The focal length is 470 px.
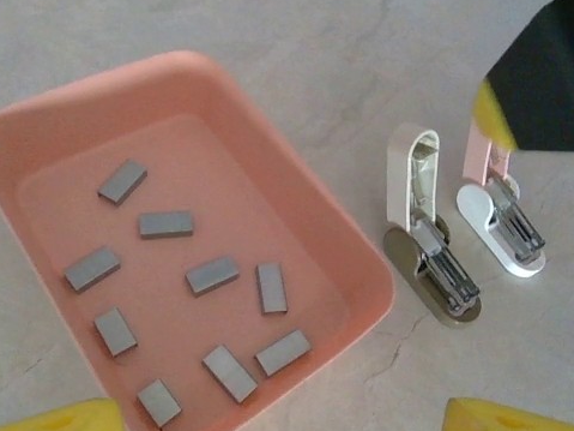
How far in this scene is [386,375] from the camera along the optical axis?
0.236 m

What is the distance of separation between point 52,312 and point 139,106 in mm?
122

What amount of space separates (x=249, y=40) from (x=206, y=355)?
0.228 metres

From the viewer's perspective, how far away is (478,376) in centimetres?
24.5

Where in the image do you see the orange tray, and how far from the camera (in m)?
(287, 196), 0.256 m

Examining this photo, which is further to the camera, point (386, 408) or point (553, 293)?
point (553, 293)

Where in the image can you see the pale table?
(263, 16)

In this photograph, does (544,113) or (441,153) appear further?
(441,153)

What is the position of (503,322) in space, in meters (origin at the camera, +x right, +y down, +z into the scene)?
(0.124, 0.061, 0.266)

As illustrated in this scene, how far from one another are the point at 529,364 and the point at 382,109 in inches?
7.35

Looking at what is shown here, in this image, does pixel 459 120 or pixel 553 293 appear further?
pixel 459 120

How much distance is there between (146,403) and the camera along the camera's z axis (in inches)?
7.90

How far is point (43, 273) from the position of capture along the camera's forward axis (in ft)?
0.650

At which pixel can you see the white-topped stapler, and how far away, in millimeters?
(426, 238), 255 millimeters

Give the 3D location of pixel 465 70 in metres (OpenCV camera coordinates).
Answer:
(0.140, -0.113, 0.376)

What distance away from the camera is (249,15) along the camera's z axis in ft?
1.176

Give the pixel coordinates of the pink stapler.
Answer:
(500, 208)

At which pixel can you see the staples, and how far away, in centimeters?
(212, 274), 23.7 centimeters

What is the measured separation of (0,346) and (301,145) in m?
0.198

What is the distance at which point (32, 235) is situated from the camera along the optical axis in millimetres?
232

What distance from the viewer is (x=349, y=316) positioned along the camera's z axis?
0.244m

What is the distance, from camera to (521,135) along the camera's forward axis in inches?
8.18
